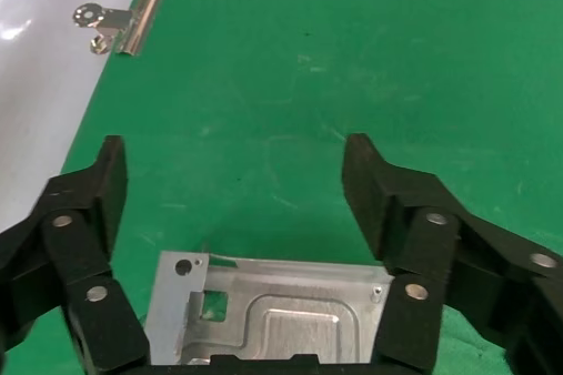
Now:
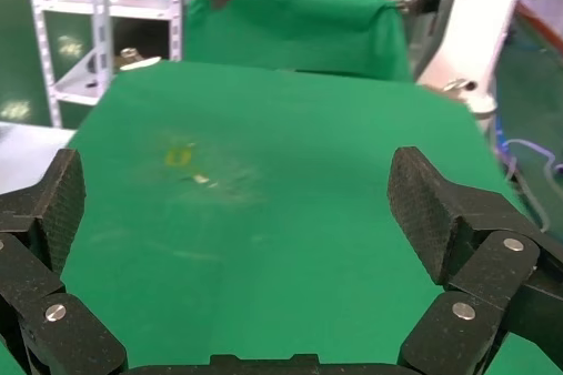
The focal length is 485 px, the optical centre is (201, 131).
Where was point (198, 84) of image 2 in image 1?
out of view
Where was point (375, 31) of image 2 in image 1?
out of view
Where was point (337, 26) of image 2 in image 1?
out of view
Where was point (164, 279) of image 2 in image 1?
out of view
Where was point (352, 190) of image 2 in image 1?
out of view
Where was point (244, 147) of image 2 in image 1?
out of view
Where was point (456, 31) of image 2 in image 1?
out of view
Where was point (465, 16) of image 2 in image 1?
out of view
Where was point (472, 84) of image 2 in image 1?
out of view
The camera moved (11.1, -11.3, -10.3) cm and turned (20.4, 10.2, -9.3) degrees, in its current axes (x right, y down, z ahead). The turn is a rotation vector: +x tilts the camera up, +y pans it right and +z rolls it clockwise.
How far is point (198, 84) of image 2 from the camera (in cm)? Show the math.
In image 1: out of view, so can't triangulate
Estimated depth ≈ 83.4 cm
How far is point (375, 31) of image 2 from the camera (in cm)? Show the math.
In image 1: out of view, so can't triangulate
Estimated depth ≈ 136.0 cm
